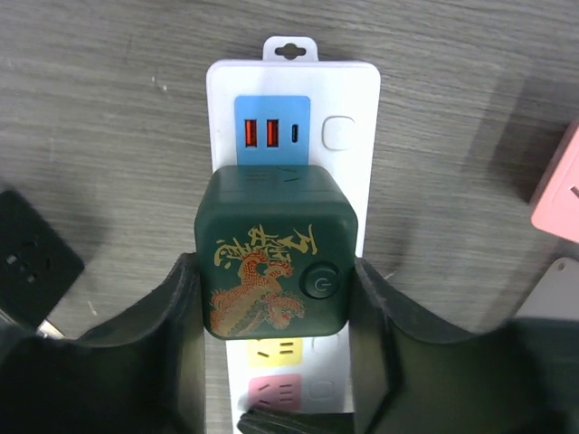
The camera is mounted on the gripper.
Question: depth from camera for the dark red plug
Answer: Can't see any dark red plug

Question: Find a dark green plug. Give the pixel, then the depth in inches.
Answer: column 273, row 254, 5 inches

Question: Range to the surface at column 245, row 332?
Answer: 5 inches

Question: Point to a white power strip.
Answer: column 294, row 118

